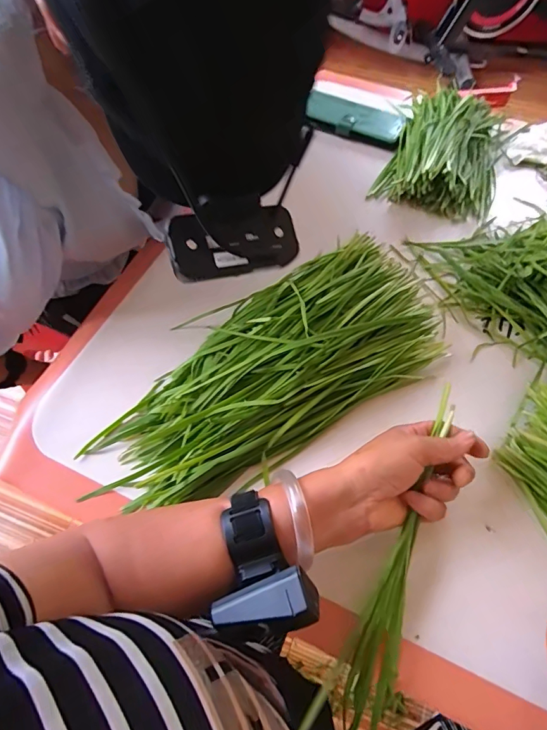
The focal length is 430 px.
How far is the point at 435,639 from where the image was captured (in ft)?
1.050

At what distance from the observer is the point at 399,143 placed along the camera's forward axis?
633mm

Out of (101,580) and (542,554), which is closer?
(101,580)

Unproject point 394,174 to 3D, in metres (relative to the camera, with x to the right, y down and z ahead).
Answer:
(0.169, -0.265, 0.607)

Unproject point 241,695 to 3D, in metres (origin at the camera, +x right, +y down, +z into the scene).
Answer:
(-0.018, 0.189, 0.236)

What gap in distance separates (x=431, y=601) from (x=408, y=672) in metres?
0.054

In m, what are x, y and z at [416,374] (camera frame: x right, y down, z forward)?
(0.145, 0.010, 0.429)

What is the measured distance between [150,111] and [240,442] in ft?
0.821

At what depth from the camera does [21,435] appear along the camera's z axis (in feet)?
1.324

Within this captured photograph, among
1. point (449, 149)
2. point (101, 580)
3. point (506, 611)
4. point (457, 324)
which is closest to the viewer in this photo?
point (101, 580)

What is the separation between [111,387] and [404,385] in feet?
0.978

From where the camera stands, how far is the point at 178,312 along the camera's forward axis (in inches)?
18.15

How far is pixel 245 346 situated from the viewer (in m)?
0.405

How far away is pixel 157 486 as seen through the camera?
1.202 ft

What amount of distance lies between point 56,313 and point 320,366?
18.16 inches

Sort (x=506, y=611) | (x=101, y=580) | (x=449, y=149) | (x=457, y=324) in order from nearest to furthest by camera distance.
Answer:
(x=101, y=580) < (x=506, y=611) < (x=457, y=324) < (x=449, y=149)

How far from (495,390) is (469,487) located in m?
0.116

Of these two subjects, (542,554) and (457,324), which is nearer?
(542,554)

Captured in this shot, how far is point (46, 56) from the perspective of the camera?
0.339m

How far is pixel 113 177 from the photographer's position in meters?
0.429

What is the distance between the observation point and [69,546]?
0.293 metres

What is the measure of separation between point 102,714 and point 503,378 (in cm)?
43.0

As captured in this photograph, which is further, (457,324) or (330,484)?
(457,324)
